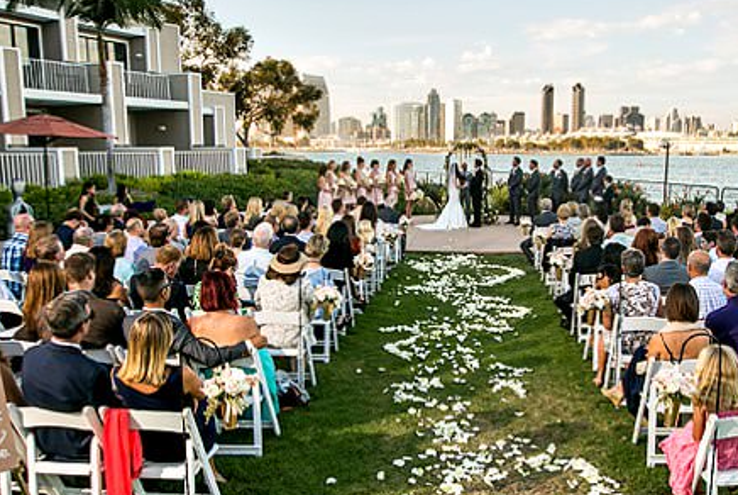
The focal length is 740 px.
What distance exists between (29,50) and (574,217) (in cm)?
2662

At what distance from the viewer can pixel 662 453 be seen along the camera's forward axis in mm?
5731

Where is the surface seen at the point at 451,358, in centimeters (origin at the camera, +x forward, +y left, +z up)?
(877, -101, -135)

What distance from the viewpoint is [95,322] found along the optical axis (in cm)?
523

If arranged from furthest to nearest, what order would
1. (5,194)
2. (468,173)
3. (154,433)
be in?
1. (468,173)
2. (5,194)
3. (154,433)

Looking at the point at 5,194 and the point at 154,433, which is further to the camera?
the point at 5,194

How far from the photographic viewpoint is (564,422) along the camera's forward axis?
659cm

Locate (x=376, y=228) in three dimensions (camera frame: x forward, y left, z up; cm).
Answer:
(1376, -19, 34)

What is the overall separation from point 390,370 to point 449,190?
43.9 ft

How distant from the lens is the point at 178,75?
114 ft

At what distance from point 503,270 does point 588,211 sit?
2.06m

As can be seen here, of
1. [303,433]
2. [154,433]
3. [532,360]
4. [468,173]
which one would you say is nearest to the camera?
[154,433]

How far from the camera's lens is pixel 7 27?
1212 inches

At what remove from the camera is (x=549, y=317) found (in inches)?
417

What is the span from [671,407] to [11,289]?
7.74 meters

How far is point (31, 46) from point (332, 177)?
2093 centimetres

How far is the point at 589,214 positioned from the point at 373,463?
30.8ft

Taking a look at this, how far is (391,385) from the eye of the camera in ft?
25.7

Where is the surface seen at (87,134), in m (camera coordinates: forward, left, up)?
(15.33, 5.45, 2.17)

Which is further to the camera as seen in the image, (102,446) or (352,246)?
(352,246)

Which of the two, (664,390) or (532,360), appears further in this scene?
(532,360)

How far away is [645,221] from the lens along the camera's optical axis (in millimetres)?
11120

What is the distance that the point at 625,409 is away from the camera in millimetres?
6721
